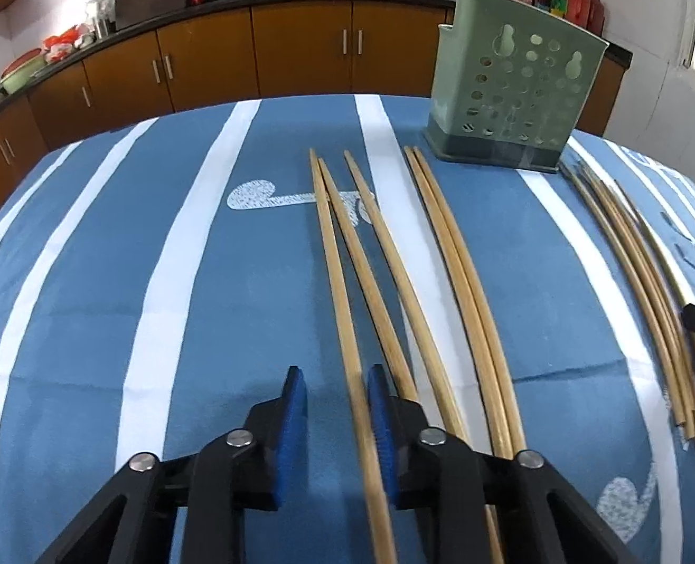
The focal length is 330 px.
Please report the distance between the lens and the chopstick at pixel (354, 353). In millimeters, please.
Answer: That's 134 mm.
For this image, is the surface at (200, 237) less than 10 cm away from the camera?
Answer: no
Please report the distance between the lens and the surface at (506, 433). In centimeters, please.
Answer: I'd estimate 10.7 cm.
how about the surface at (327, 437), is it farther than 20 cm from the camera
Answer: no
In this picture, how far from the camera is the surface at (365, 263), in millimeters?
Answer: Around 161 mm.
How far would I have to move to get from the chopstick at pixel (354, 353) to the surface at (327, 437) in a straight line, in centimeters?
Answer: That's roughly 3.7 cm.
